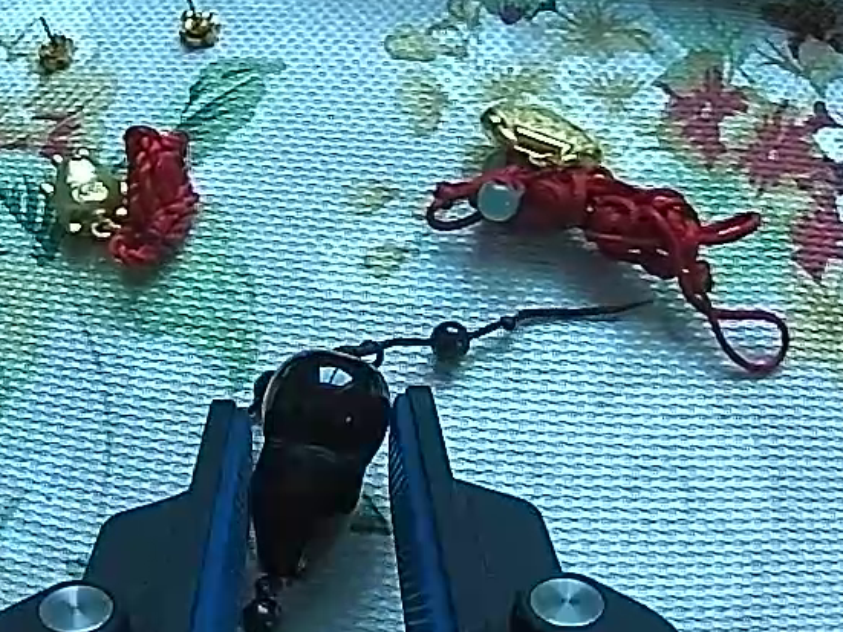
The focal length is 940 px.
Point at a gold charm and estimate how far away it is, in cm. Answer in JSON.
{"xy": [527, 133], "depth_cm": 15.7}
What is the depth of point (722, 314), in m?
0.139
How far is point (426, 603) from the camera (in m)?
0.084
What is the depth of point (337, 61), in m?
0.182
